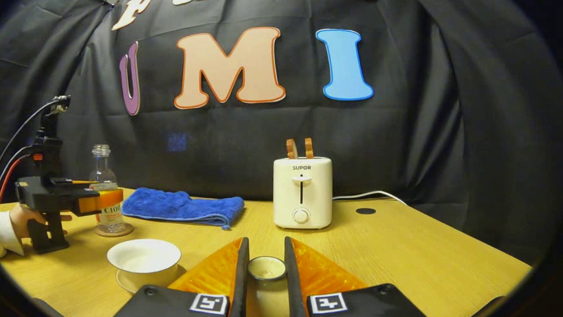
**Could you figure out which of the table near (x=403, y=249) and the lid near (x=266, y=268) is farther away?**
It would be the table.

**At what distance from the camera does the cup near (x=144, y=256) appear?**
That's 16.7 centimetres.

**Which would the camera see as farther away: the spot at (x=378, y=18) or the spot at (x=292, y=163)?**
The spot at (x=378, y=18) is more distant.

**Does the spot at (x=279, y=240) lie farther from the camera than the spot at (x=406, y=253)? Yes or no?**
yes

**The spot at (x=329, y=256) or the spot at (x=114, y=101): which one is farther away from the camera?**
My answer is the spot at (x=114, y=101).

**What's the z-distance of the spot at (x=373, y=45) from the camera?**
Close to 57.6 centimetres.

